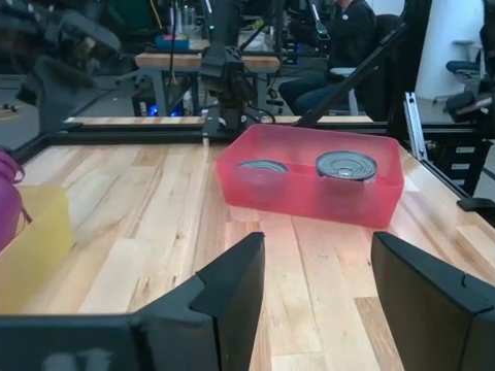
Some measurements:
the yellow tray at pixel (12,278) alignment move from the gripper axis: 26 cm left; 12 cm down.
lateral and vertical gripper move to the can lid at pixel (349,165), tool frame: 7 cm right; 7 cm down.
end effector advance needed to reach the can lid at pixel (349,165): 35 cm.
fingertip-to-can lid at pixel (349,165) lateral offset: 7 cm right.
